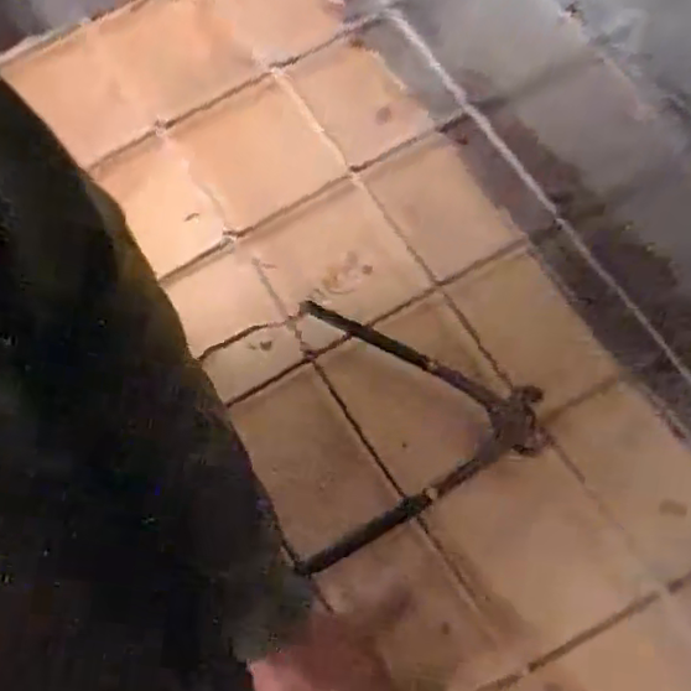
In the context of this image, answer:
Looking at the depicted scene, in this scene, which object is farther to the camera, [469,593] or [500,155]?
[500,155]

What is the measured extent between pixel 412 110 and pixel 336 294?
19.4cm

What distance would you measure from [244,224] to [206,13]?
223mm

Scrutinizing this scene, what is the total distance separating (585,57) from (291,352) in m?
0.39

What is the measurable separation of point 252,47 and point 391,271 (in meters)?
0.25

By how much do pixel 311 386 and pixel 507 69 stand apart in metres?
0.37

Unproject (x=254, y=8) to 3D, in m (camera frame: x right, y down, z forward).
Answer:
(-0.090, -0.296, 0.731)

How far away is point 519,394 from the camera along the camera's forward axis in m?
0.58

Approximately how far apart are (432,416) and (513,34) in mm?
389

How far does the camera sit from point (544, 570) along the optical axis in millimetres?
509

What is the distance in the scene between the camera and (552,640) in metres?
0.49

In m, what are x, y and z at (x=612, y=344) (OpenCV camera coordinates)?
(0.205, 0.007, 0.614)

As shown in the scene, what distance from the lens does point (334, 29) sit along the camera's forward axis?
0.73 metres

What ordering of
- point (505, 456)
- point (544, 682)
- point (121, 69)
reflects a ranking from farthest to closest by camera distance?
point (121, 69) > point (505, 456) > point (544, 682)

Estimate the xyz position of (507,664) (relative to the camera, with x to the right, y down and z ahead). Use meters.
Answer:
(0.113, 0.222, 0.483)

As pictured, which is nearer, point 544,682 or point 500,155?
point 544,682

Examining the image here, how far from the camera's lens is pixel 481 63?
2.502 feet

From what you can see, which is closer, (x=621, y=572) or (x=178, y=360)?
(x=178, y=360)

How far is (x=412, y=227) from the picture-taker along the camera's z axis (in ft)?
2.11

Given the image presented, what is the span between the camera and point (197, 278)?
1.972 ft

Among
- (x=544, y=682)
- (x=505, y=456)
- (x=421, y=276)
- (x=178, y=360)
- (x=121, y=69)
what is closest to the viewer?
(x=178, y=360)

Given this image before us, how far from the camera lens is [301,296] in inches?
23.88

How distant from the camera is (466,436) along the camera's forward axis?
554 millimetres
